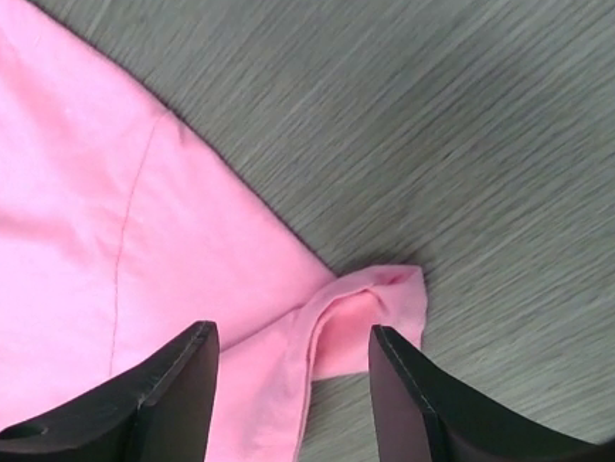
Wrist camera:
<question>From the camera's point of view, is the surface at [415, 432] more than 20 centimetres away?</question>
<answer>No.</answer>
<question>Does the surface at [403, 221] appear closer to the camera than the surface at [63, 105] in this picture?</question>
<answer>Yes.</answer>
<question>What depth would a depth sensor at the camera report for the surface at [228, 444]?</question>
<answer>24.9 centimetres.</answer>
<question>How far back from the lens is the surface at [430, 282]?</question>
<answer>21.0 centimetres.</answer>
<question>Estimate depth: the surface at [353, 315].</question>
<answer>21.2 centimetres.</answer>
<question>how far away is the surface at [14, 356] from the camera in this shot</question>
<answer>32.4 centimetres.</answer>
